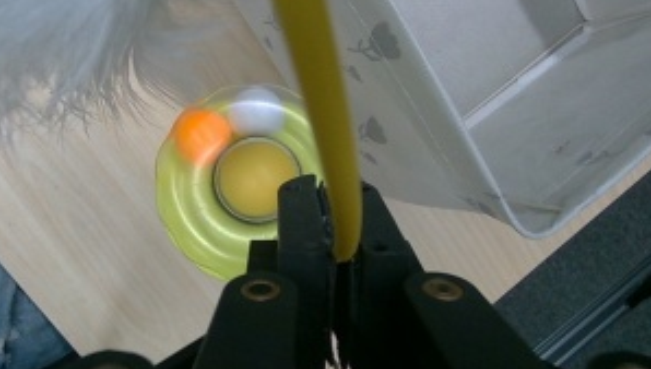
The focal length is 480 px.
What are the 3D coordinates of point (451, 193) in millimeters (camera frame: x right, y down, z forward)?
(68, 5, 268)

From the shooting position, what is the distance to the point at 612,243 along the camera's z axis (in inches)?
50.88

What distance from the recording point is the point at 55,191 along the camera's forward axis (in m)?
0.350

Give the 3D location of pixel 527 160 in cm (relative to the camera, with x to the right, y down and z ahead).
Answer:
(12.8, -1.5, 31.5)

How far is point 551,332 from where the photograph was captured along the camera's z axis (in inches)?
49.49

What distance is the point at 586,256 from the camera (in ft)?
4.175

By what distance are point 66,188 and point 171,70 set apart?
0.408ft

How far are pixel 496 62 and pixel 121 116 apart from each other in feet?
1.086

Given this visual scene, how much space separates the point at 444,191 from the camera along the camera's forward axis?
0.899 ft

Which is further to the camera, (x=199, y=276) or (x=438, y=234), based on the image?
(x=438, y=234)

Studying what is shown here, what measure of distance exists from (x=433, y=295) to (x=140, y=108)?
343mm

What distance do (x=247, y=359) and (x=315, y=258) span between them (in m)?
0.027

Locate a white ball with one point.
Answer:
(256, 112)

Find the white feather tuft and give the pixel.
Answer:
[25, 22]

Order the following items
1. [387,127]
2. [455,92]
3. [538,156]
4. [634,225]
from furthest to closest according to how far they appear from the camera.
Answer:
[634,225] > [455,92] > [538,156] > [387,127]

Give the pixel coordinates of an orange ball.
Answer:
(204, 129)

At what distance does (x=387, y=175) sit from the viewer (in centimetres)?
33.4

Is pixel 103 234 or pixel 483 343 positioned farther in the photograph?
pixel 103 234

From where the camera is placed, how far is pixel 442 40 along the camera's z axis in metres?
0.429

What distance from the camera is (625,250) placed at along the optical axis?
130.4cm
